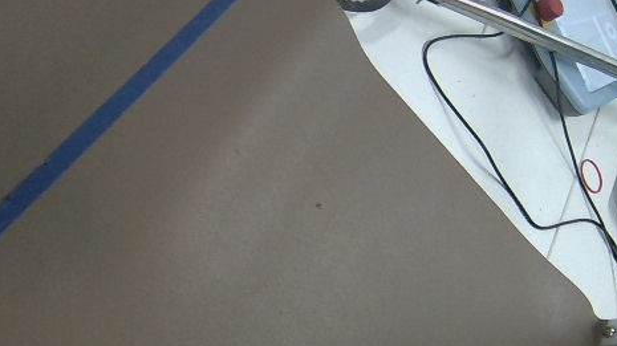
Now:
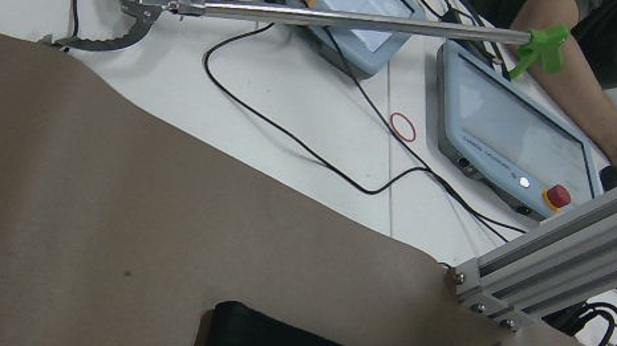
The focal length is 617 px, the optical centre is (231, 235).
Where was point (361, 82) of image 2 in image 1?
[566, 118]
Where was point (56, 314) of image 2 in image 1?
[255, 216]
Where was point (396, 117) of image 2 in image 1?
[587, 164]
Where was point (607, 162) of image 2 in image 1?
out of view
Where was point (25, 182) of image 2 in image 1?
[264, 97]
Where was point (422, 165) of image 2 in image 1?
[597, 219]
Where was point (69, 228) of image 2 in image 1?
[286, 149]
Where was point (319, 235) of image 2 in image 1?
[490, 239]
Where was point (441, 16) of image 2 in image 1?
out of view
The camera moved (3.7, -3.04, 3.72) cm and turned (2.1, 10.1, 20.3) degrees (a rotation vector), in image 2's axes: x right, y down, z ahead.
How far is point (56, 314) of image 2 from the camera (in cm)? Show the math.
Match in image 1: (255, 216)
Lens distortion: small
With the camera's turn undone = (255, 216) rotated by (-2.1, -10.1, -20.3) degrees = (144, 250)
Disparity in x = 144 - 56 = 88 px
Pixels from centre = 144 - 231 = -87 px
Depth = (focal length * move right - pixels from centre * move ahead) / disparity = (617 * 3.7 - (-87) * 3.72) / 88 = (2282.9 - (-323.64)) / 88 = 2606.54 / 88 = 29.6 cm
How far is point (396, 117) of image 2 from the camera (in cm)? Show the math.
Match in image 1: (587, 164)
Lens distortion: small
With the camera's turn undone = (587, 164) rotated by (-2.1, -10.1, -20.3) degrees = (417, 100)
Disparity in x = 417 - 396 = 21 px
Pixels from centre = 417 - 231 = 186 px
Depth = (focal length * move right - pixels from centre * move ahead) / disparity = (617 * 3.7 - 186 * 3.72) / 21 = (2282.9 - 691.92) / 21 = 1590.98 / 21 = 75.8 cm
